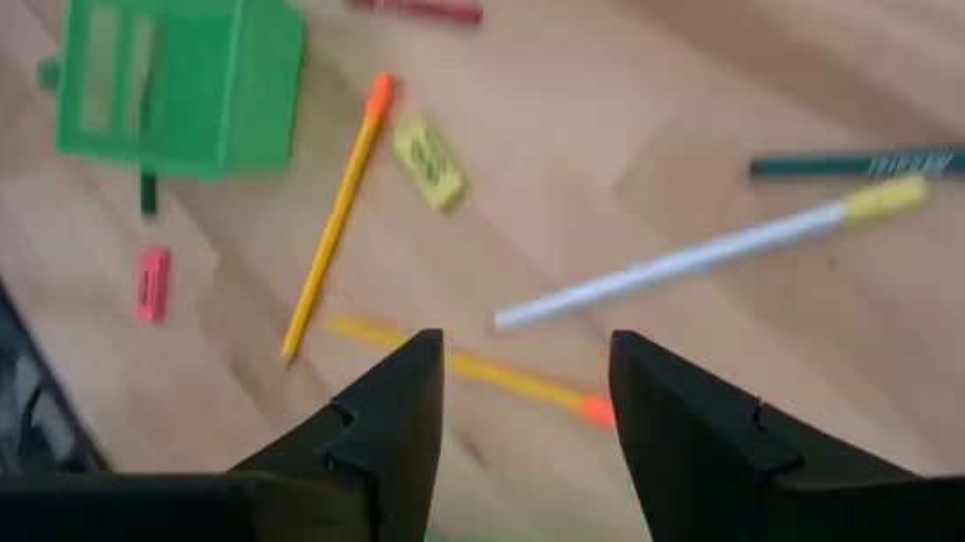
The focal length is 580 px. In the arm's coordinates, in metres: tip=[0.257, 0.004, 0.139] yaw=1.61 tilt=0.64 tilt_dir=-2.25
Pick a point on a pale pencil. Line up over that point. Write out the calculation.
Pale pencil: pixel (707, 255)
Going straight down, the gripper lands at: (679, 314)
Offset right in the picture ≈ 0.012 m
Offset up in the picture ≈ 0.024 m
Picture right, in the arm's axes = (cos(yaw), sin(yaw)) = (cos(1.61), sin(1.61)) = (-0.039, 0.999)
Picture up, in the arm's axes = (-sin(yaw), cos(yaw)) = (-0.999, -0.039)
Move = offset right × picture right + offset up × picture up = 0.012 × (-0.039, 0.999) + 0.024 × (-0.999, -0.039) = (-0.024, 0.011) m
Target = tip + move = (0.257, 0.004) + (-0.024, 0.011) = (0.233, 0.015) m
Length of the move = √((-0.024)² + 0.011²) = 0.026 m
Lined up already (within 0.02 m)? 0.026 ≥ 0.02, so no
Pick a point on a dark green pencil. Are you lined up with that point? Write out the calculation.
Dark green pencil: pixel (899, 161)
Going straight down, the gripper lands at: (679, 314)
Offset right in the picture ≈ 0.076 m
Offset up in the picture ≈ 0.056 m
Picture right, in the arm's axes = (cos(yaw), sin(yaw)) = (cos(1.61), sin(1.61)) = (-0.039, 0.999)
Picture up, in the arm's axes = (-sin(yaw), cos(yaw)) = (-0.999, -0.039)
Move = offset right × picture right + offset up × picture up = 0.076 × (-0.039, 0.999) + 0.056 × (-0.999, -0.039) = (-0.059, 0.074) m
Target = tip + move = (0.257, 0.004) + (-0.059, 0.074) = (0.198, 0.078) m
Length of the move = √((-0.059)² + 0.074²) = 0.095 m
Lined up (within 0.02 m)? 0.095 ≥ 0.02, so no
